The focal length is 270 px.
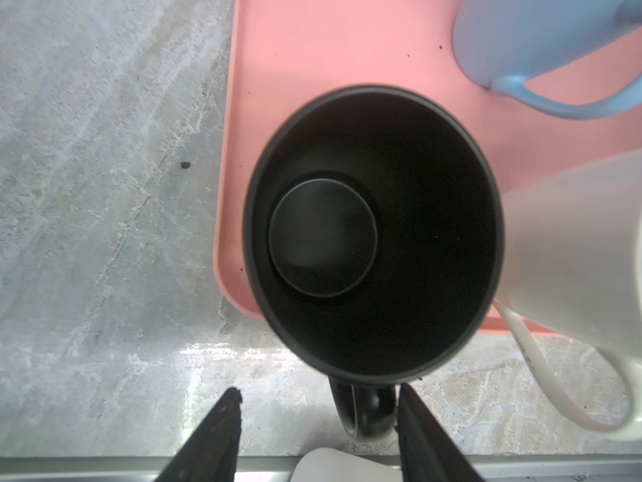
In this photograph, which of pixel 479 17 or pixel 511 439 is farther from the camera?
pixel 511 439

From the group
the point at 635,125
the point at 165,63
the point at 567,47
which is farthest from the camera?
the point at 635,125

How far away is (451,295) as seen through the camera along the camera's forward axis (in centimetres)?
9.9

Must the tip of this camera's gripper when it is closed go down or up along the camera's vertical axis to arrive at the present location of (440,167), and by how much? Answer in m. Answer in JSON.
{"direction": "up", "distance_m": 0.076}

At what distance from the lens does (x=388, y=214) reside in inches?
6.11

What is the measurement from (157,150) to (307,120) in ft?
0.39

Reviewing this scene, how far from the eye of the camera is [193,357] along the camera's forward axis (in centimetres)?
16.1

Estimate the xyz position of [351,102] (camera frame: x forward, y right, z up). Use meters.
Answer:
(0.084, 0.009, 0.040)

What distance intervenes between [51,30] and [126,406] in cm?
20.3

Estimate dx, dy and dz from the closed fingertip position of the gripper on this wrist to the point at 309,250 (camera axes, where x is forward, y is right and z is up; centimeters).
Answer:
(7.2, -0.6, 4.6)

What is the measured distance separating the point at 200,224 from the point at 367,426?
0.13 m

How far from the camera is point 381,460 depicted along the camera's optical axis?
183 mm

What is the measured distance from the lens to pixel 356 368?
82 millimetres

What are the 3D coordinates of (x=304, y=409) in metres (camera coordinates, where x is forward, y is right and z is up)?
(0.174, -0.011, -0.103)

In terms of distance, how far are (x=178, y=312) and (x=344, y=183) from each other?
0.12 m

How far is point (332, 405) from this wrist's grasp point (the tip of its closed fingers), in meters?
0.10

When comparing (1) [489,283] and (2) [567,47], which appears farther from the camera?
(2) [567,47]

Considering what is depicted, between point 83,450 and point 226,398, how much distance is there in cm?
14.2

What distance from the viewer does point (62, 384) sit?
0.15 meters

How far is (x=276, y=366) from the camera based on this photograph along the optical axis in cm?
17.0

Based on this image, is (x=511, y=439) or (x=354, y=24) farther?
(x=511, y=439)

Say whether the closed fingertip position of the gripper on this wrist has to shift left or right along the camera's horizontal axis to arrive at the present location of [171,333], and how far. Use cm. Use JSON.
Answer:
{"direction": "left", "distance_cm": 8.8}

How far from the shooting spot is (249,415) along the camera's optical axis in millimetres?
167

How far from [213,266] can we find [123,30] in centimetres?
13.6

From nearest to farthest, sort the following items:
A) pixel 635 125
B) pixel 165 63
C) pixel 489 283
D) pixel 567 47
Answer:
1. pixel 489 283
2. pixel 567 47
3. pixel 165 63
4. pixel 635 125

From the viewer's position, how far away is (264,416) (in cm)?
16.9

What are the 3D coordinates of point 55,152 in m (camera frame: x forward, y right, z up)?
(0.147, -0.148, 0.046)
